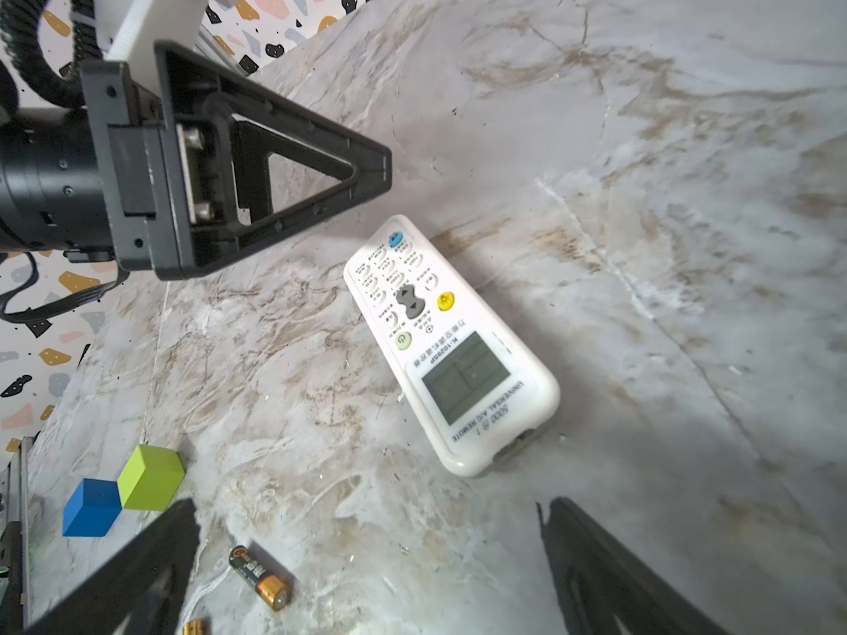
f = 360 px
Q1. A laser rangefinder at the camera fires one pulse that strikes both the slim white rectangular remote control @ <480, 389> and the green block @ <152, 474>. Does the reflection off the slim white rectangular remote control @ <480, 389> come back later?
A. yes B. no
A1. B.

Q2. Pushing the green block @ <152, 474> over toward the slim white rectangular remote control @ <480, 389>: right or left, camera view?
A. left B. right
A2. B.

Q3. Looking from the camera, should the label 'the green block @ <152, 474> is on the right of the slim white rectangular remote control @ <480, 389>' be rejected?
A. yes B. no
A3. A.

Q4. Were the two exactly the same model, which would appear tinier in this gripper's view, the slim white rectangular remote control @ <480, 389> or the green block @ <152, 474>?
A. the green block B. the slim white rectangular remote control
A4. A.

